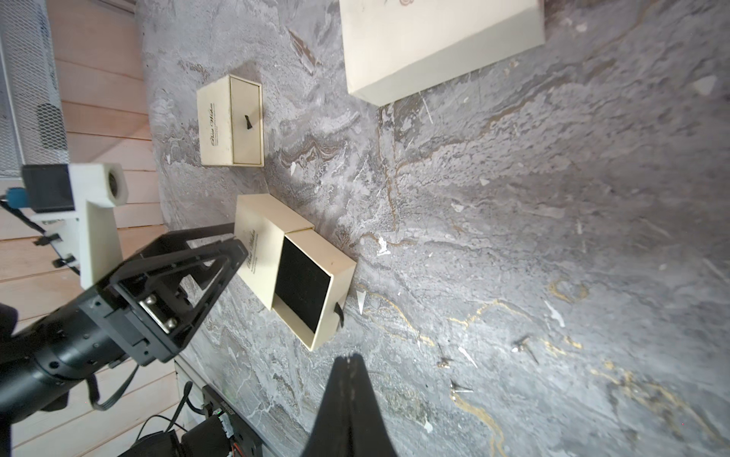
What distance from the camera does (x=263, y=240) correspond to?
230 millimetres

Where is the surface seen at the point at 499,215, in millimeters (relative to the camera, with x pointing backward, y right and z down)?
(-140, 82, -5)

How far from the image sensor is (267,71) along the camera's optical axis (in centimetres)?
26.0

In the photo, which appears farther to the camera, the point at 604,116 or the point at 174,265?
the point at 174,265

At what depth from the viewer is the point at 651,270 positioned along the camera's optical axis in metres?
0.106

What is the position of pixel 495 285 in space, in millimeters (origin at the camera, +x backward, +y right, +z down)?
(-145, 83, 32)

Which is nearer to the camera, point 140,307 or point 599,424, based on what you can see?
point 599,424

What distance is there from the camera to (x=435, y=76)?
0.464 ft

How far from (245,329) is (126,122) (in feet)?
1.714

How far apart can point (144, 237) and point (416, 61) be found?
68.7cm

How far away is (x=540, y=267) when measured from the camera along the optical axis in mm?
130

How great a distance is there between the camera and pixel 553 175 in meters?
0.123

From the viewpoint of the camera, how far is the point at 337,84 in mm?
202

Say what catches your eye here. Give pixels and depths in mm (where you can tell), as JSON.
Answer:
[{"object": "table", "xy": [553, 178], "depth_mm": 123}, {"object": "earrings", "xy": [446, 361], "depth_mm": 169}, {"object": "drawer", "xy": [302, 281]}, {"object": "jewelry box", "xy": [256, 237], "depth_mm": 236}]

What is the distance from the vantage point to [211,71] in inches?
13.27

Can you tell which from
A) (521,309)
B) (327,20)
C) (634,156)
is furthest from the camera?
(327,20)

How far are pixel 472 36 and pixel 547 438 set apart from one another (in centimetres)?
19.3

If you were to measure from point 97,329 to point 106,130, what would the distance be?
547 millimetres
